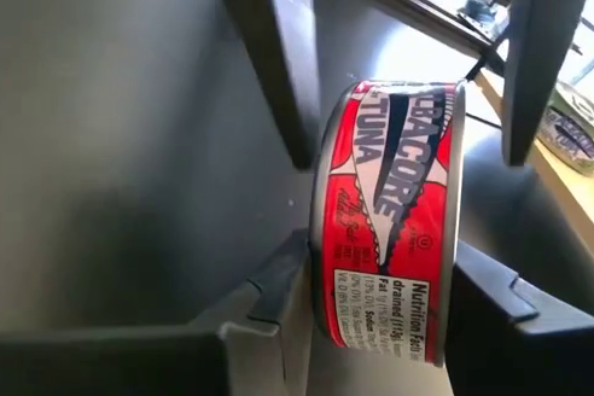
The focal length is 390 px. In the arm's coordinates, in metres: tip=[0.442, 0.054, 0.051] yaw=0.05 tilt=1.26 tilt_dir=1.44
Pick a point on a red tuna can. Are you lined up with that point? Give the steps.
Red tuna can: at (390, 222)
Going straight down, the gripper lands at: (375, 246)
Offset right in the picture ≈ -0.011 m (measured parallel to the ground, though from here the point appears right of the landing spot)
Offset up in the picture ≈ -0.013 m (measured parallel to the ground, though from here the point appears above the landing spot)
Picture right, in the arm's axes = (cos(yaw), sin(yaw)) = (cos(0.05), sin(0.05)) = (0.999, 0.050)
Picture up, in the arm's axes = (-sin(yaw), cos(yaw)) = (-0.050, 0.999)
Move = offset right × picture right + offset up × picture up = -0.011 × (0.999, 0.050) + (-0.013) × (-0.050, 0.999) = (-0.010, -0.014) m
Target = tip + move = (0.442, 0.054) + (-0.010, -0.014) = (0.432, 0.040) m
Distance to move = √((-0.010)² + (-0.014)²) = 0.017 m
Lined up (within 0.02 m)? 0.017 < 0.02, so yes
